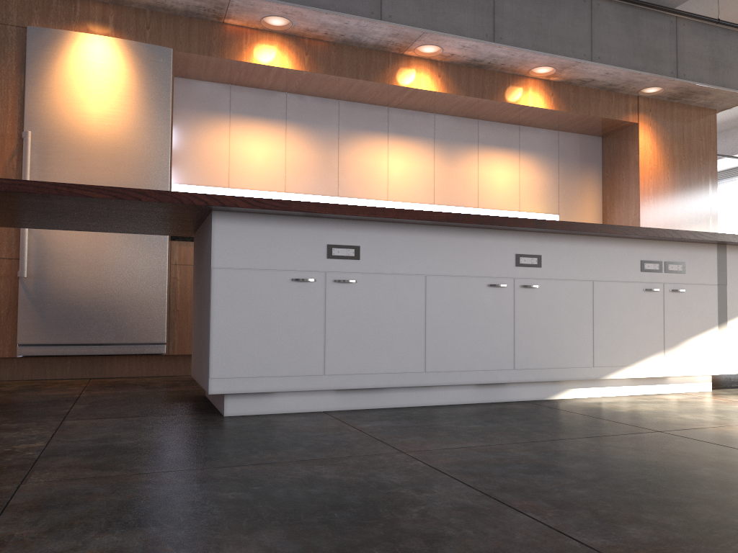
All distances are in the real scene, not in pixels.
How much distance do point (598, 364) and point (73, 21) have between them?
425 centimetres

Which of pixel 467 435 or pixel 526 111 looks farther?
pixel 526 111

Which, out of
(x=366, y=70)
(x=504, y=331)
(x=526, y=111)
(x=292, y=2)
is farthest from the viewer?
(x=526, y=111)

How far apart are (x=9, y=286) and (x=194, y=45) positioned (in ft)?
7.20

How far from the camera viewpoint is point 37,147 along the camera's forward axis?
4.38 m

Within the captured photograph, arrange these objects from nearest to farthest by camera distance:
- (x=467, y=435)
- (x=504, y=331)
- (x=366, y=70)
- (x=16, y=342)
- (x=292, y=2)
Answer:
(x=467, y=435), (x=504, y=331), (x=16, y=342), (x=292, y=2), (x=366, y=70)

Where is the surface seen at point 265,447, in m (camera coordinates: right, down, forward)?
(-0.44, 0.54, 2.18)

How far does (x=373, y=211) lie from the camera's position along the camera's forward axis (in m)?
2.96

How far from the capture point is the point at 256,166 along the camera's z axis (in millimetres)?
5537

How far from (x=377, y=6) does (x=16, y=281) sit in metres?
3.28

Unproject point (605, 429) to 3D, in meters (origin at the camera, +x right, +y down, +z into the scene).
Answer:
(0.84, 0.56, 2.57)

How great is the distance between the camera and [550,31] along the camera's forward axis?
5.51 meters

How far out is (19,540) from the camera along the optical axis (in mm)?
1265

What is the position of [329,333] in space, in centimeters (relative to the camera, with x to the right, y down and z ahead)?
(-31, 20, 298)

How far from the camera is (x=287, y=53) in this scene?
5120 millimetres

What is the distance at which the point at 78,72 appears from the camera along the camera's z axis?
448cm

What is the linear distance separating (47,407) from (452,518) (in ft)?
8.02

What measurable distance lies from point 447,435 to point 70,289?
3198 millimetres

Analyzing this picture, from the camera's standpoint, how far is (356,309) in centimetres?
304

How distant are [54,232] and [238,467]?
3266 mm

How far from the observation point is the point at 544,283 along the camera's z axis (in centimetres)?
345

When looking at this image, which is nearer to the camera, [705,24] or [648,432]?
[648,432]
